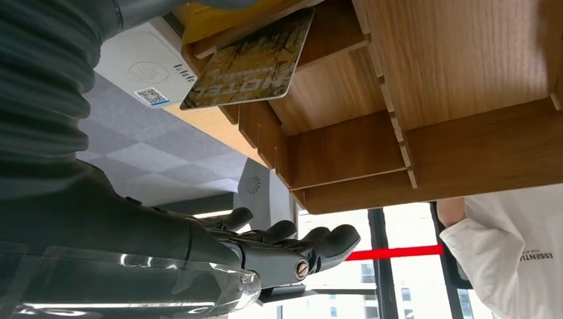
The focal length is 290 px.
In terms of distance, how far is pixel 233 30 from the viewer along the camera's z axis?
0.498 ft

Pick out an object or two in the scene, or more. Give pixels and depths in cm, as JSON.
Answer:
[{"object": "white card reader", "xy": [142, 66], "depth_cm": 23.1}, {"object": "yellow hotel key card", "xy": [249, 64], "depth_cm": 13.9}]

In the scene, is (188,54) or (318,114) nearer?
(188,54)

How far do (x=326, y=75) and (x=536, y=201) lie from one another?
92.0 cm

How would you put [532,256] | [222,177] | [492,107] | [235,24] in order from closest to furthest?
[235,24]
[492,107]
[532,256]
[222,177]

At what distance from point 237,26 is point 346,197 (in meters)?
0.158

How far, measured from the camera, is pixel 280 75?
123mm

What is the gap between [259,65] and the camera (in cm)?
13.5

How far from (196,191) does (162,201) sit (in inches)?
26.35

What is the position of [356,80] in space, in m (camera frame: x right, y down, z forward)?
(0.055, -0.060, 0.206)

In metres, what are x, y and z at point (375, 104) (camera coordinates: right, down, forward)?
(0.073, -0.045, 0.220)

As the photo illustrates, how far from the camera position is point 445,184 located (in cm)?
20.6

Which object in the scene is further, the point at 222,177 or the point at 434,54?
the point at 222,177

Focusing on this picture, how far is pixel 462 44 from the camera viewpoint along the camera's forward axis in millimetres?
174

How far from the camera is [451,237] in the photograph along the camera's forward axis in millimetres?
903

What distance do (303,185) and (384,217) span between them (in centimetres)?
379.2

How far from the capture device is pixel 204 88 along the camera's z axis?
136 mm

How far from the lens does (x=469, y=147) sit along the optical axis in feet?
0.676
